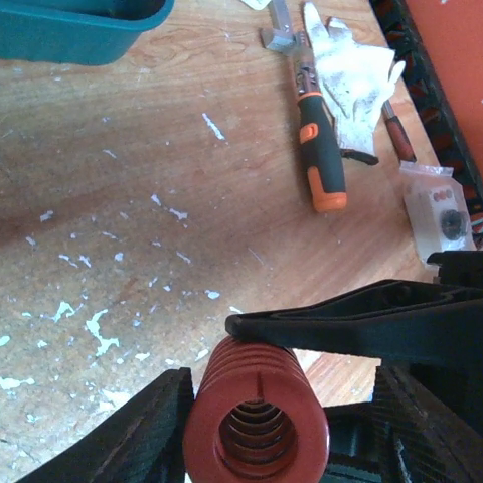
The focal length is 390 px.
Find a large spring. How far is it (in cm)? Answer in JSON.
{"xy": [256, 427], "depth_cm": 9.0}
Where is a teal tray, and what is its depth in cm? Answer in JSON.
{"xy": [90, 32], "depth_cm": 22.7}
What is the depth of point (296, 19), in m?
0.448
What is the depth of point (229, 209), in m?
0.329
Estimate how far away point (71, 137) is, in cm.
25.8
